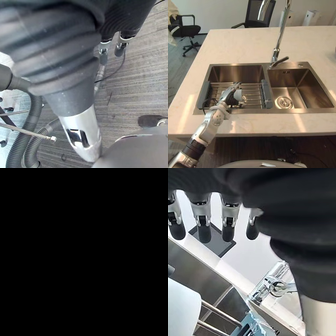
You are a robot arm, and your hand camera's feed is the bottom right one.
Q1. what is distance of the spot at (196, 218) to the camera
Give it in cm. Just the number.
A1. 18.1

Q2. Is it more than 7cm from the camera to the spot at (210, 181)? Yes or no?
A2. Yes

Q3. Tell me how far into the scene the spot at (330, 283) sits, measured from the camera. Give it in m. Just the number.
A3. 0.069

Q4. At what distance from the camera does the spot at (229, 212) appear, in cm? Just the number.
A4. 17.4

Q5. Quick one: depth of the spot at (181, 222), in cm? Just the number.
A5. 16.0

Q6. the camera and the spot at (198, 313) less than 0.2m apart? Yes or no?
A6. Yes

